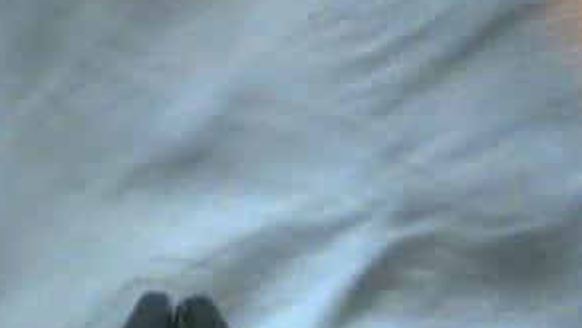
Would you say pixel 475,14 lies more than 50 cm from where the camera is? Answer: no
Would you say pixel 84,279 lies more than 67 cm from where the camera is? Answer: no
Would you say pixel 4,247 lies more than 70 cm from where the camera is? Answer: no
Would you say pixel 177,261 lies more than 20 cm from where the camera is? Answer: yes
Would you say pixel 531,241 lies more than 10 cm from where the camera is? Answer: yes
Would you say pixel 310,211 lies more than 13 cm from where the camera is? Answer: yes
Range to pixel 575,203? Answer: roughly 20.2 cm
